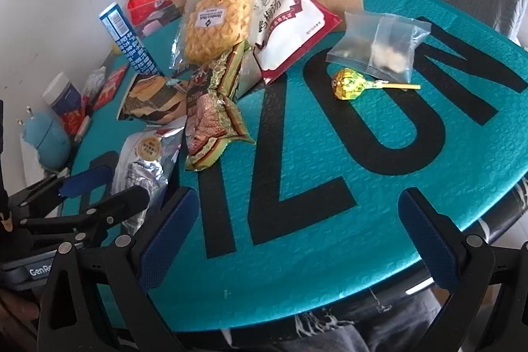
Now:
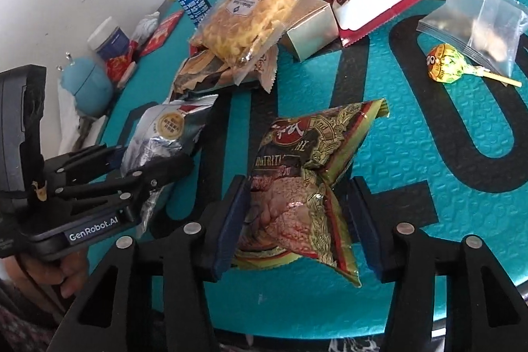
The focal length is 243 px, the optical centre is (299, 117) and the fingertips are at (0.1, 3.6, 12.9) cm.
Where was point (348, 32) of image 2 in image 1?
[268, 72]
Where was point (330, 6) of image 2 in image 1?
[252, 52]
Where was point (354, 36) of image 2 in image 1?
[274, 75]
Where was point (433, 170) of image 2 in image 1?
[346, 167]
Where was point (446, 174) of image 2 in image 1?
[357, 169]
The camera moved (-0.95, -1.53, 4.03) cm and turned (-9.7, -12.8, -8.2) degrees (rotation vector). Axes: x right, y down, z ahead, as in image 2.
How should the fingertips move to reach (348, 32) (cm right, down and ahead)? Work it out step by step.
Match in image 1: (268, 72)
Lens distortion: too large to triangulate
Estimated depth ≈ 19.6 cm
Right of the camera ≈ 4.2 cm
Down from the camera ≈ -7.3 cm
From the fingertips = (right, down, depth) − fingertips = (4.2, -7.3, 19.6) − (0.1, 3.6, 12.9) = (4.1, -10.9, 6.7) cm
If I closed now, would that point be between the fingertips? no
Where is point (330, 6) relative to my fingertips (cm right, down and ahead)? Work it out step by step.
Match in image 1: (252, 52)
Lens distortion: too large to triangulate
Estimated depth ≈ 18.1 cm
Right of the camera ≈ 2.5 cm
Down from the camera ≈ -9.0 cm
From the fingertips = (right, down, depth) − fingertips = (2.5, -9.0, 18.1) − (0.1, 3.6, 12.9) = (2.4, -12.6, 5.2) cm
If I closed now, would that point be between the fingertips? no
